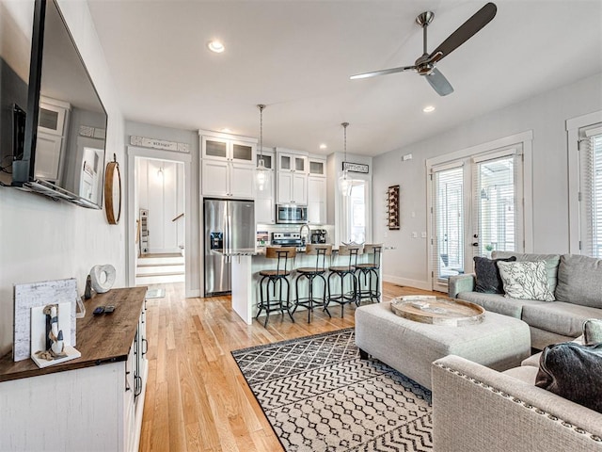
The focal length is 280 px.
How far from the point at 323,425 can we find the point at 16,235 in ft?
6.02

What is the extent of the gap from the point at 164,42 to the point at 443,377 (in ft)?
10.9

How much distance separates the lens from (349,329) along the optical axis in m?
3.30

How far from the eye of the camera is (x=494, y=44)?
2.67 m

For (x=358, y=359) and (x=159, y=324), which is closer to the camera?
(x=358, y=359)

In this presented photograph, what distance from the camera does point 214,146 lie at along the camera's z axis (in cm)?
510

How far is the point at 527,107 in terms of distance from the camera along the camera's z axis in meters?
3.89

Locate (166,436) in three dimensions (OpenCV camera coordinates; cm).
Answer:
(-78, 122, 162)

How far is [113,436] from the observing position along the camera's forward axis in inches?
40.0

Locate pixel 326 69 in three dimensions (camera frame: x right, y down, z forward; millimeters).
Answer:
(281, -1700, 3037)

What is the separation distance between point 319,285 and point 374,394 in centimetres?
224

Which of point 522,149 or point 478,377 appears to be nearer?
point 478,377

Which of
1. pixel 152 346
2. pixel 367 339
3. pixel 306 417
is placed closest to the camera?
pixel 306 417

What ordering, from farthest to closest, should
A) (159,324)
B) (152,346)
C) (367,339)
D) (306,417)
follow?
(159,324)
(152,346)
(367,339)
(306,417)

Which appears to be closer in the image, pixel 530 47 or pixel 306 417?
pixel 306 417

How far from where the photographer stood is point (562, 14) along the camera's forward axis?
232 cm

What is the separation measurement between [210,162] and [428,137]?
413cm

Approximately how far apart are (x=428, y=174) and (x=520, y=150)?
5.12 ft

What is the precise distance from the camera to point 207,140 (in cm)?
503

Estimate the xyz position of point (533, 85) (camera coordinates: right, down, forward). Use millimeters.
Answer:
(2908, -1757, 3494)

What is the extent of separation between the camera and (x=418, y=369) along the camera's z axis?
1908 millimetres

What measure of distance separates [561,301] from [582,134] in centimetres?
211

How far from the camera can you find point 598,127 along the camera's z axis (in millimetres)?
3229
